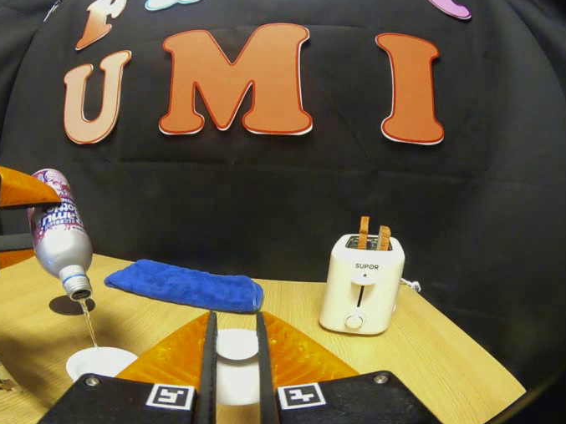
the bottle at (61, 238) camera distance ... 17.7 centimeters
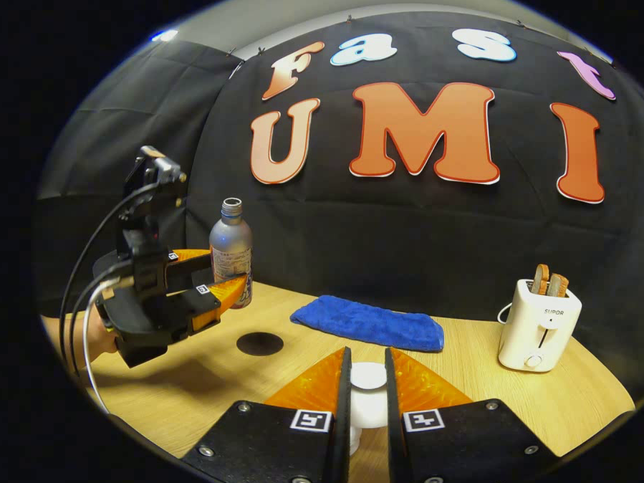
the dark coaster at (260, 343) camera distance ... 42.3 centimeters
